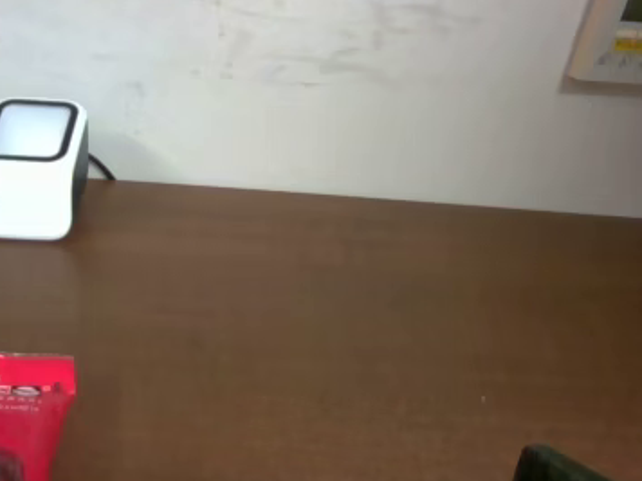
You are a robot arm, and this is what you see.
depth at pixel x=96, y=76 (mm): 552
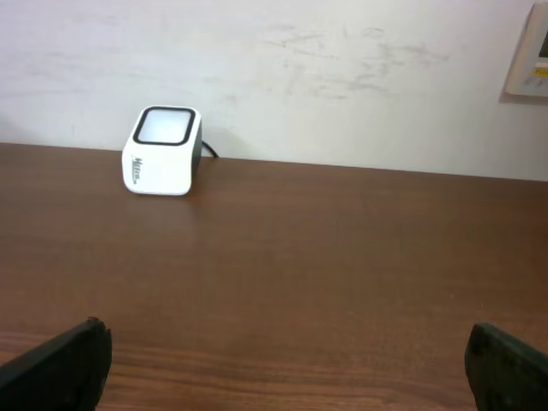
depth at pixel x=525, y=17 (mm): 510
